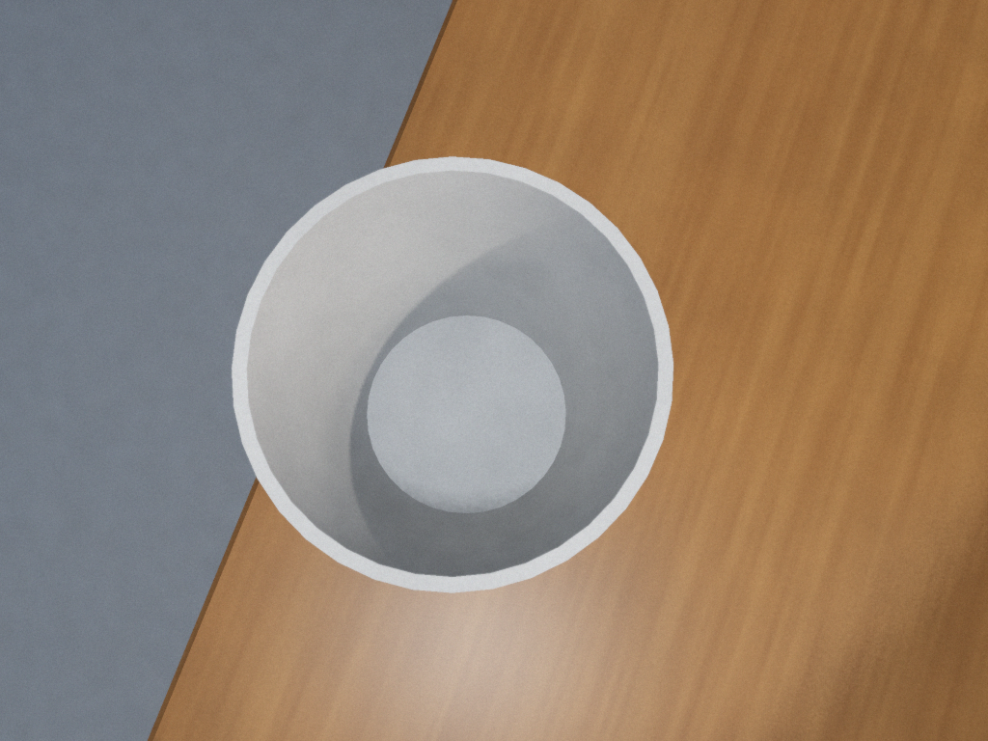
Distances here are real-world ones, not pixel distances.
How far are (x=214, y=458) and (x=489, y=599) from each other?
0.912 metres

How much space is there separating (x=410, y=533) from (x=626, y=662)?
0.080 meters

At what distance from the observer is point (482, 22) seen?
29.0 centimetres

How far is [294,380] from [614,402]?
74 millimetres

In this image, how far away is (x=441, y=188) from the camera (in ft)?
0.665

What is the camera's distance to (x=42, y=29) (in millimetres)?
1204

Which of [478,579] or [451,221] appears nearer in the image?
[478,579]

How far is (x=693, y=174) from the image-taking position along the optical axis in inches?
11.08

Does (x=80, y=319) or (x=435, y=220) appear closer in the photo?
(x=435, y=220)

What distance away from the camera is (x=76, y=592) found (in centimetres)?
108.7

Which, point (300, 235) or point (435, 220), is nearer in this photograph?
point (300, 235)

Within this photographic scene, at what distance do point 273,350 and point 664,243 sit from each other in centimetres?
12.8

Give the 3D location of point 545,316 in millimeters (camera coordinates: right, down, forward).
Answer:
(14, -14, 249)

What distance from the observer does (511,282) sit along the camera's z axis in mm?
243

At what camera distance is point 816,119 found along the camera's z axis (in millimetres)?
284

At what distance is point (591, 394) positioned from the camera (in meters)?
0.238

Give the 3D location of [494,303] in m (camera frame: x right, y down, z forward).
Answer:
(0.000, -0.019, 0.259)

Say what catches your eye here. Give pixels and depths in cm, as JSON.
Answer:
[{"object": "cup", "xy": [452, 374], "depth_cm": 26.8}]
